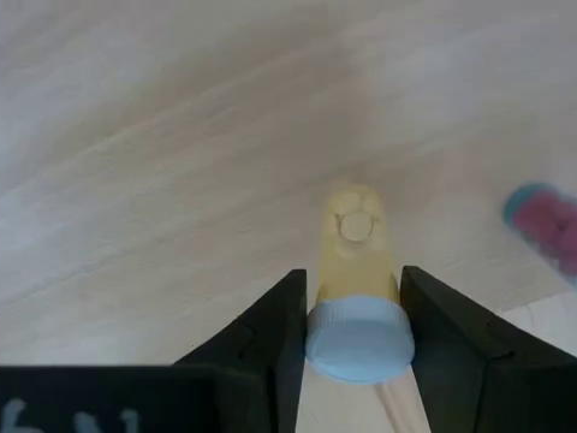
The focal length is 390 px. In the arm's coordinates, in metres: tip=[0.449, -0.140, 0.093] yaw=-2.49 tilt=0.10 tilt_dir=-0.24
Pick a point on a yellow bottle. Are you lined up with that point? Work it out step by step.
Yellow bottle: pixel (351, 257)
Going straight down, the gripper lands at: (352, 283)
Error right in the image ≈ -0.001 m
Error up in the image ≈ 0.008 m
Image right, in the arm's axes = (cos(yaw), sin(yaw)) = (cos(-2.49), sin(-2.49)) = (-0.795, -0.606)
Image up, in the arm's axes = (-sin(yaw), cos(yaw)) = (0.606, -0.795)
Move = error right × image right + error up × image up = -0.001 × (-0.795, -0.606) + 0.008 × (0.606, -0.795) = (0.006, -0.006) m
Goal = tip + move = (0.449, -0.140) + (0.006, -0.006) = (0.455, -0.146) m
Length of the move = √(0.006² + (-0.006)²) = 0.008 m
Lined up (within 0.02 m)? 0.008 < 0.02, so yes
